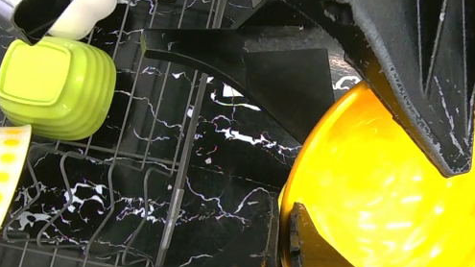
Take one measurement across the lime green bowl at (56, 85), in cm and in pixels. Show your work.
True size ≈ 9.7 cm
Edges: (43, 136), (66, 38)
Apparent size = √((66 - 43)² + (136 - 38)²) = 101 px
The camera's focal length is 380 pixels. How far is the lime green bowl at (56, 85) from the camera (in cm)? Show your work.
Depth = focal length × true size / apparent size = 380 × 9.7 / 101 = 36.5 cm
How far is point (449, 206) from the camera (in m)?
0.18
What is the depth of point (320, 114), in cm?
21.5
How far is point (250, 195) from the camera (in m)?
0.39
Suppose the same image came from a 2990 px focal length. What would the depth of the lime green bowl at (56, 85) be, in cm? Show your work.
Depth = focal length × true size / apparent size = 2990 × 9.7 / 101 = 287.2 cm
